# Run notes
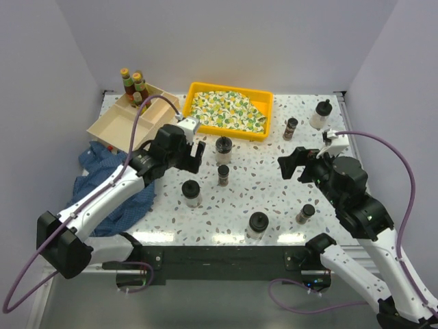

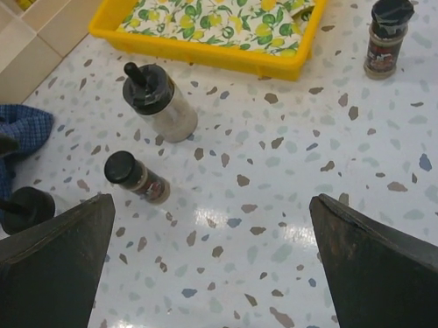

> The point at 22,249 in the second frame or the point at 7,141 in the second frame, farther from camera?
Probably the point at 7,141 in the second frame.
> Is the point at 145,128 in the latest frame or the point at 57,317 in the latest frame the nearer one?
the point at 57,317 in the latest frame
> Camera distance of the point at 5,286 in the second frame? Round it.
Looks like 7 cm.
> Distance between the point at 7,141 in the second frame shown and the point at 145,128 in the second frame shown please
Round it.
Just about 22 cm.
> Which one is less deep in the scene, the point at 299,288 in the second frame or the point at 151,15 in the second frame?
It looks like the point at 299,288 in the second frame is nearer.
